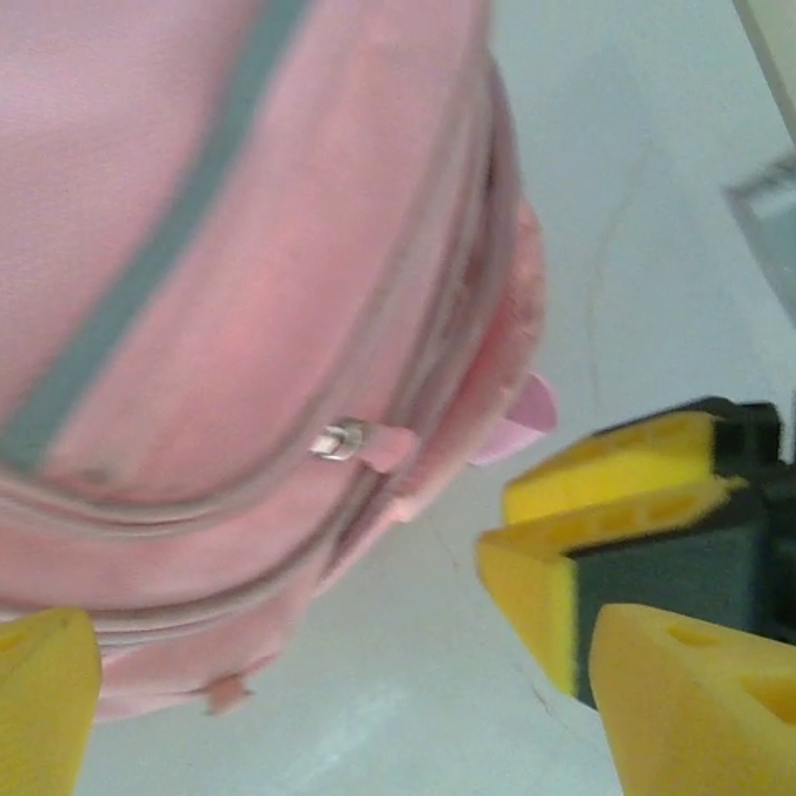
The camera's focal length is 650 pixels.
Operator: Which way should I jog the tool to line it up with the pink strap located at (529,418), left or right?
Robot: Right
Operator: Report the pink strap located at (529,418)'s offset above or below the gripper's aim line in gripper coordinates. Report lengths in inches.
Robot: Down: 2.7 in
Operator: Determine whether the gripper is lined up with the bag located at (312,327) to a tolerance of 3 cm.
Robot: Yes
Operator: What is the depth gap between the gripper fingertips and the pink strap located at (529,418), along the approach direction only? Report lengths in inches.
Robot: 7.9 in
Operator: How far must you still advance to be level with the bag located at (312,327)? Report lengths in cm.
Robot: 8.2 cm
